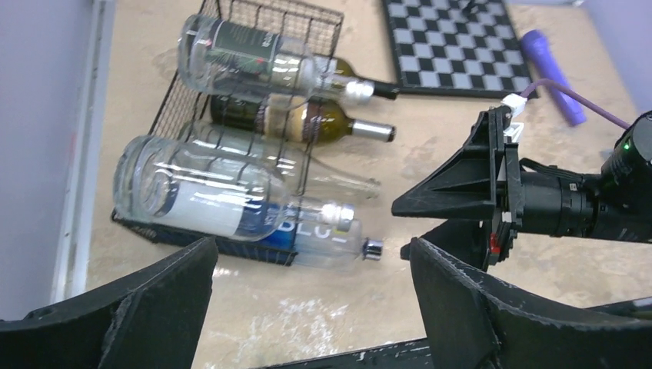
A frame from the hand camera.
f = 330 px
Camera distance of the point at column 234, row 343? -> 44.7 centimetres.
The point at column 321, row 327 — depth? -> 47.5 centimetres.
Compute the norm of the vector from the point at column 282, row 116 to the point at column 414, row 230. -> 28.3 centimetres.
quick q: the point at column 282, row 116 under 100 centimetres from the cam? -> Yes.
